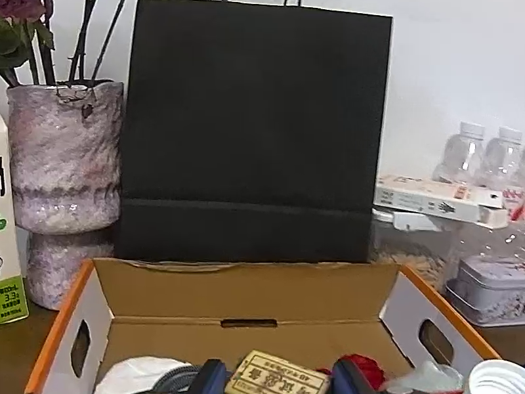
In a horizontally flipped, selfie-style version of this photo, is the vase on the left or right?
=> right
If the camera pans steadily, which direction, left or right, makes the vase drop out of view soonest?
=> right
